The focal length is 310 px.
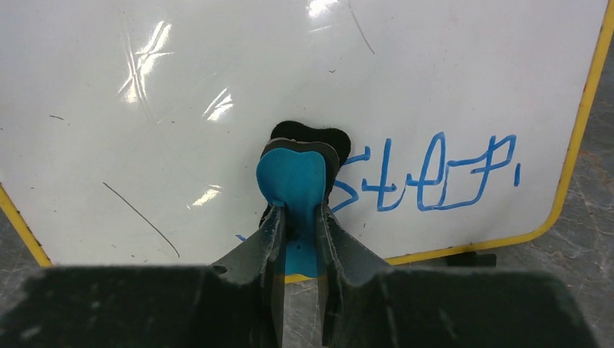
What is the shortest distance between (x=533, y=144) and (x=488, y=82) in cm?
4.8

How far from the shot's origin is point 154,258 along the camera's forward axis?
171mm

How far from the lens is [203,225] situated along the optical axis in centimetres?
16.6

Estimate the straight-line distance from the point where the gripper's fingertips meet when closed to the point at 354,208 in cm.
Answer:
3.7

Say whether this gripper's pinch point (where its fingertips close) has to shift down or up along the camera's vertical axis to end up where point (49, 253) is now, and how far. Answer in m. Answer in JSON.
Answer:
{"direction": "down", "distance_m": 0.024}

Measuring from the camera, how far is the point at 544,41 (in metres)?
0.145

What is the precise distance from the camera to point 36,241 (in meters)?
0.159

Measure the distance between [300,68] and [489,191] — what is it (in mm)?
127

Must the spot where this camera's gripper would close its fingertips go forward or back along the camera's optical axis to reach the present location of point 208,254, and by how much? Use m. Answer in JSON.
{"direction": "forward", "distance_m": 0.025}

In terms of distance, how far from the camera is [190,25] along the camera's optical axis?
0.126 m

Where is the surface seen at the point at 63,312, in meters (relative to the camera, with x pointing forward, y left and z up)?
(0.031, 0.024, -0.014)

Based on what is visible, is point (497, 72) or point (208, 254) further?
point (208, 254)

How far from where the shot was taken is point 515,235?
0.635 feet

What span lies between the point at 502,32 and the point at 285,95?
103mm

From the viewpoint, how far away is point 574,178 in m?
0.230

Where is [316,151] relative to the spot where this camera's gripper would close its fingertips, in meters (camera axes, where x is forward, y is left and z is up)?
(-0.011, -0.006, 0.027)

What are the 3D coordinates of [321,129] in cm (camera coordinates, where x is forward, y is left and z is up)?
(15.1, -0.8, 2.2)

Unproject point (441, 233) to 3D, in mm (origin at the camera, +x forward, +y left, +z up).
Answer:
(187, -81, -35)

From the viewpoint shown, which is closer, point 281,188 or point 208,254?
point 281,188

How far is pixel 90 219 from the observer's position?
15.7 centimetres

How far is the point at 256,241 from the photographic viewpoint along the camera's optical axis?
3.79 inches

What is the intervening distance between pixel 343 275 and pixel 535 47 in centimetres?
15.1

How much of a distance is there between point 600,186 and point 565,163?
0.088 meters

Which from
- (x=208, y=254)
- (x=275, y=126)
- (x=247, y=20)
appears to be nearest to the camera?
(x=247, y=20)

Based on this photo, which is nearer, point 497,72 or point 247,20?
point 247,20

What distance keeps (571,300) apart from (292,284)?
0.620 feet

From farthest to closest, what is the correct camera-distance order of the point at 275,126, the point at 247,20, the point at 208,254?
the point at 208,254
the point at 275,126
the point at 247,20
